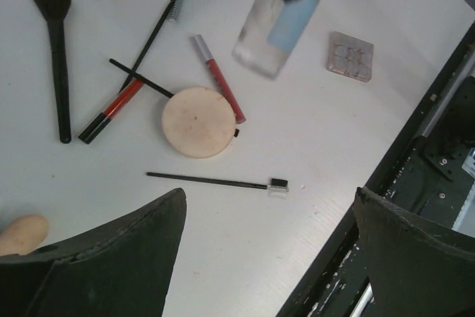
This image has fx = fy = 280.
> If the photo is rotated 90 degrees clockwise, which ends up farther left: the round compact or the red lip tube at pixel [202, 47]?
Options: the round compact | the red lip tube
the round compact
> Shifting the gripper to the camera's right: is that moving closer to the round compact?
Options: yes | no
no
